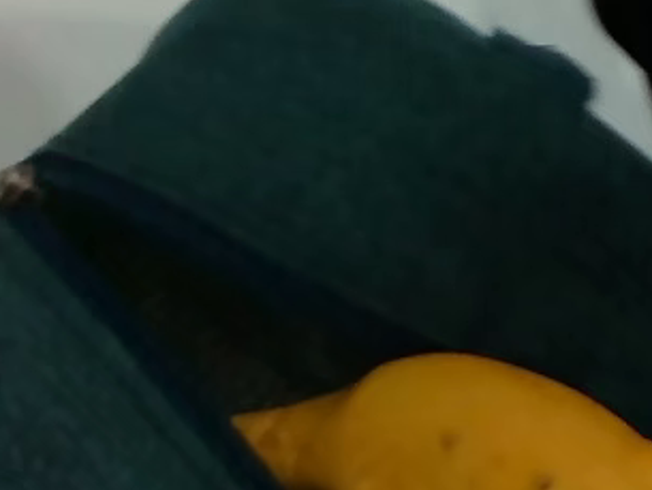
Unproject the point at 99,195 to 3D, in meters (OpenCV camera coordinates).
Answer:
(-0.037, -0.008, 0.220)

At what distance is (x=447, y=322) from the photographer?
0.209m

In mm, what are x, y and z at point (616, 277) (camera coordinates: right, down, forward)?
(49, 5, 213)

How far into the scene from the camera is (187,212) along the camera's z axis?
0.704 feet

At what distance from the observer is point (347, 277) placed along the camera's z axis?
0.687 feet

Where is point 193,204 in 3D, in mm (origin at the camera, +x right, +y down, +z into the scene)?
(-21, -6, 215)

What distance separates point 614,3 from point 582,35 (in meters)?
0.356

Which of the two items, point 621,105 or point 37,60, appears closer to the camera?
point 37,60

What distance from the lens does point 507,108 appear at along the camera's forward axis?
224mm

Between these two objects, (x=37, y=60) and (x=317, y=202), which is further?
(x=37, y=60)

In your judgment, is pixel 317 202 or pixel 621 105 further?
pixel 621 105

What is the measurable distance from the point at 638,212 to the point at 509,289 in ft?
0.088

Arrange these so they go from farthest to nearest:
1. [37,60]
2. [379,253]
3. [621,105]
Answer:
[621,105] → [37,60] → [379,253]

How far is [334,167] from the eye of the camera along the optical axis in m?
0.217

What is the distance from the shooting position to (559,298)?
8.34 inches

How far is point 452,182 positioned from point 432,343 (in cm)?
2.8

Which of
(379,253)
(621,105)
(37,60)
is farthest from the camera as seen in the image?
(621,105)

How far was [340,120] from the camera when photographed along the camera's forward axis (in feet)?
0.723

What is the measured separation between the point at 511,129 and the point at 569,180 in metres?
0.013

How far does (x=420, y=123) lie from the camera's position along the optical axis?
0.221 metres

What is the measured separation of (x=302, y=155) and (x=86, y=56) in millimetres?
245

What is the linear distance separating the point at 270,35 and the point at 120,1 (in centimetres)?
24.4

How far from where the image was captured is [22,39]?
0.438m
